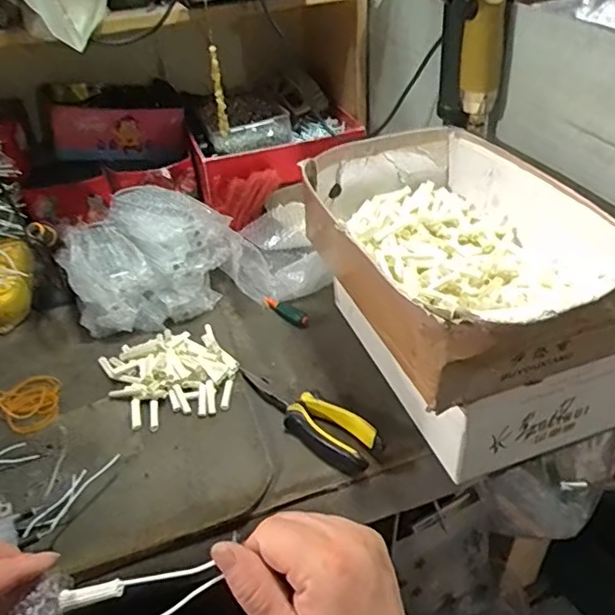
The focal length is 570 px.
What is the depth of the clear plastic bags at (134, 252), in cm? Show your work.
Edge pixels: (57, 253), (231, 253)
Physical size across the view ≈ 21.7 cm
Size in the image = 231 − 57 = 174 px
Distance from the camera = focal length × physical size / size in the image = 570 × 21.7 / 174 = 71.1 cm
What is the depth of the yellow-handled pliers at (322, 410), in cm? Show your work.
Edge pixels: (240, 368), (369, 465)
Physical size across the view ≈ 15.6 cm
Size in the image = √((369 − 240)² + (465 − 368)²) = 161 px
Distance from the camera = focal length × physical size / size in the image = 570 × 15.6 / 161 = 55.2 cm
